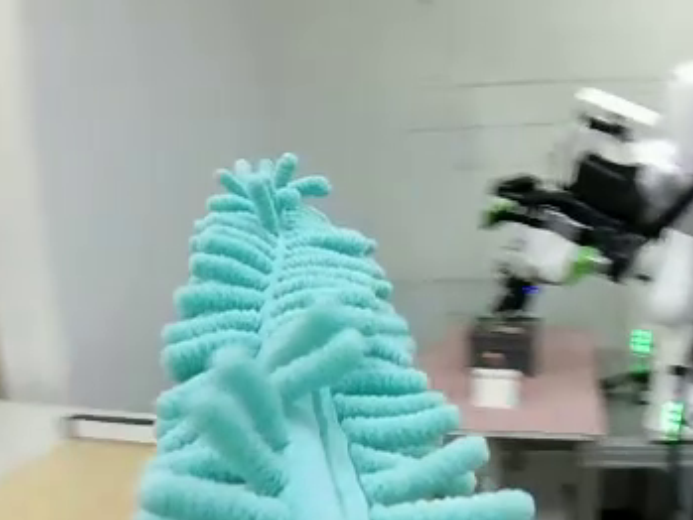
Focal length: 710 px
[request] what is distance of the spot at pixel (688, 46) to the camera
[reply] Roughly 290 centimetres.
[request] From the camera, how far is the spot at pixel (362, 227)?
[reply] Roughly 339 centimetres.
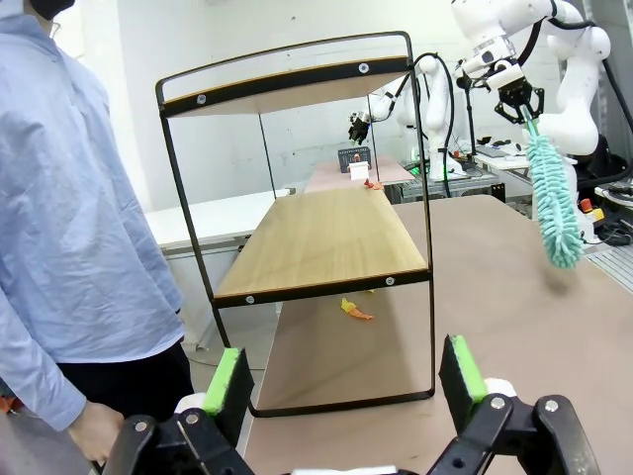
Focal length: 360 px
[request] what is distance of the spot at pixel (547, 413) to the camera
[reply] Roughly 9 centimetres.
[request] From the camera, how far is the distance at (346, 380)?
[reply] Roughly 42 centimetres.
